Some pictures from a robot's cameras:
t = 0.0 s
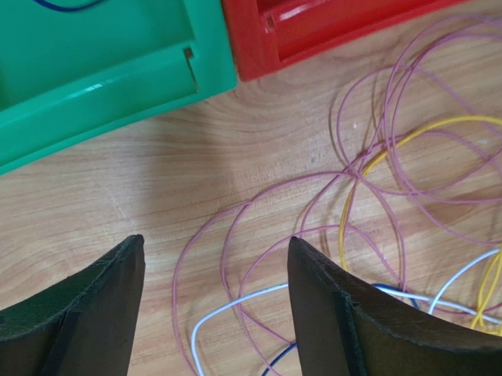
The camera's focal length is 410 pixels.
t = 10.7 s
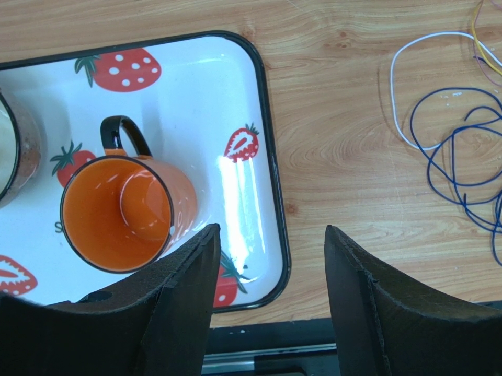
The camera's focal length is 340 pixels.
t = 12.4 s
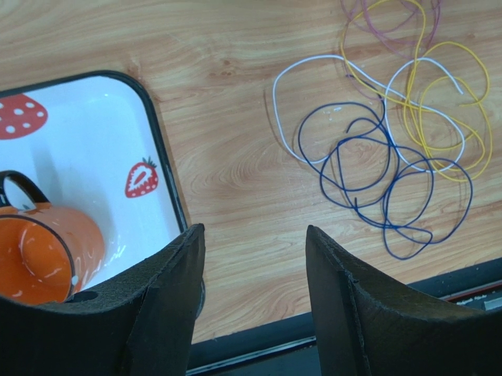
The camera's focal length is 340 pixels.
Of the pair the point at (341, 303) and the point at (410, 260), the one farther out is the point at (410, 260).
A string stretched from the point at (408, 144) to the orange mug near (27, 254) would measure 16.1 inches.
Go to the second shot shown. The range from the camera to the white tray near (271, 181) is 12.8 inches.
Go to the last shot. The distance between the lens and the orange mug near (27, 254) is 12.8 inches.
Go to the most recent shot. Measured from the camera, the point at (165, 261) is 3.9 inches away.
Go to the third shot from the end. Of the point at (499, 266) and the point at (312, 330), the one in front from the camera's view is the point at (312, 330).
